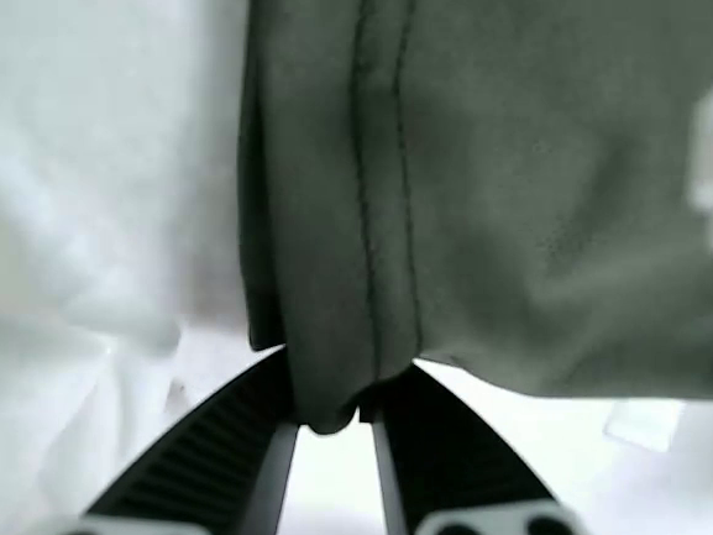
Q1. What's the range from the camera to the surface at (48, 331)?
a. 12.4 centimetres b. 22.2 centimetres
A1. a

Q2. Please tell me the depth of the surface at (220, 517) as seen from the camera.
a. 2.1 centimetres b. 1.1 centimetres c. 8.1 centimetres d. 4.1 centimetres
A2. c

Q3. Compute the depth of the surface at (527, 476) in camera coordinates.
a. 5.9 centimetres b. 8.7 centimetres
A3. b

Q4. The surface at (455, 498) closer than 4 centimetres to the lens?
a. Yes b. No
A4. b

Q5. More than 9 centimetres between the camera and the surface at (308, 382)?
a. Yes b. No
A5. a

